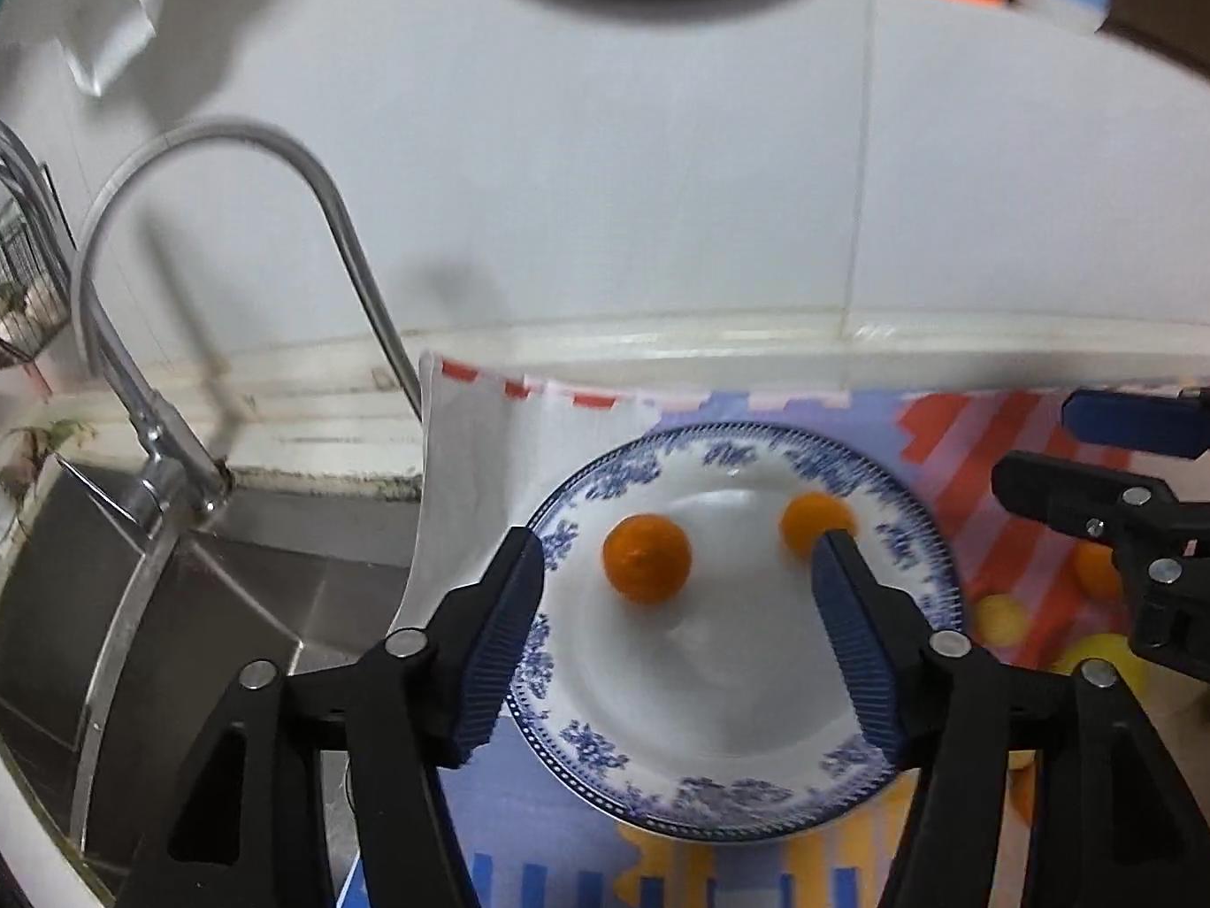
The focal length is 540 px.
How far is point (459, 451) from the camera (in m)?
0.25
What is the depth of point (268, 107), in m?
0.21
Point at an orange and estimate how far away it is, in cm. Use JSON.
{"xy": [647, 555], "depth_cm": 22.6}
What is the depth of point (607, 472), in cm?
29.2
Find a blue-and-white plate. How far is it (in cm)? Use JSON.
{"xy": [700, 714], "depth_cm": 20.0}
